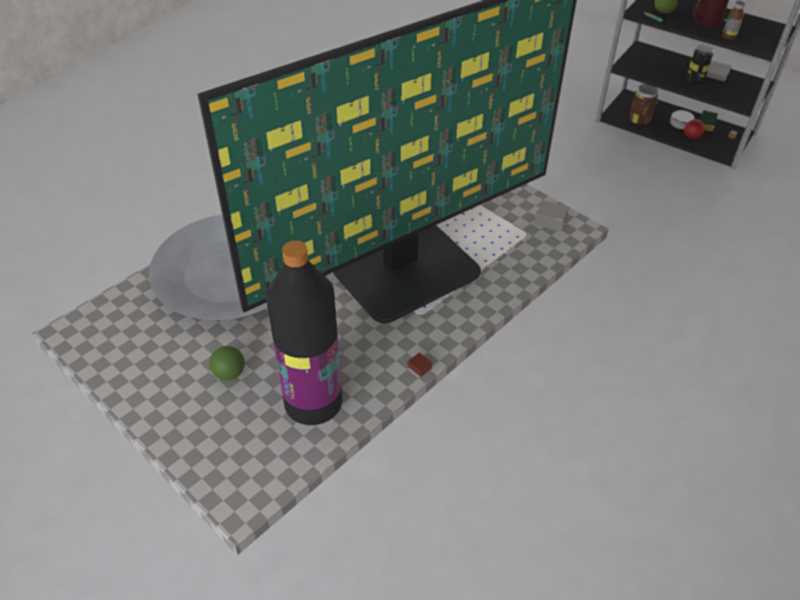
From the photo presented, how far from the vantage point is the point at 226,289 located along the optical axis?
4.369ft

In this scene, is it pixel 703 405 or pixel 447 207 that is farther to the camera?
pixel 703 405

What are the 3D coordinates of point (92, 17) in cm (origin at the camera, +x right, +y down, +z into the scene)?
(-130.2, -119.6, 332.6)

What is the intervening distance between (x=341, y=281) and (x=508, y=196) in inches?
15.47

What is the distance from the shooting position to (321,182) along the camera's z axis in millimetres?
1110

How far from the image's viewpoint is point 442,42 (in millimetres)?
1079

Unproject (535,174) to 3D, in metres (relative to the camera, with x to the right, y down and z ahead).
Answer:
(0.242, -0.224, 1.402)

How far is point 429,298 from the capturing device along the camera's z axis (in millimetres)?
1309

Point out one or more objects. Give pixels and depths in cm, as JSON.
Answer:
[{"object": "monitor", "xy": [387, 149], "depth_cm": 114.6}, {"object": "ball", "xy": [227, 363], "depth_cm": 116.8}]

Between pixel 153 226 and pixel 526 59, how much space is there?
1.774m

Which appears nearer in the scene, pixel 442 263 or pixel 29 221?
pixel 442 263

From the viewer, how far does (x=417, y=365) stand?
1209mm

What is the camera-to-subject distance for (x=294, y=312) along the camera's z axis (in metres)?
0.977

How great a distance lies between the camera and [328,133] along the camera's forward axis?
3.483ft

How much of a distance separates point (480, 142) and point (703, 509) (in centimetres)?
120.1

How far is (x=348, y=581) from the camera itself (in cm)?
180.8

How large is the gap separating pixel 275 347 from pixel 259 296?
152 millimetres

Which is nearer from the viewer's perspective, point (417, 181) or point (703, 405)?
point (417, 181)
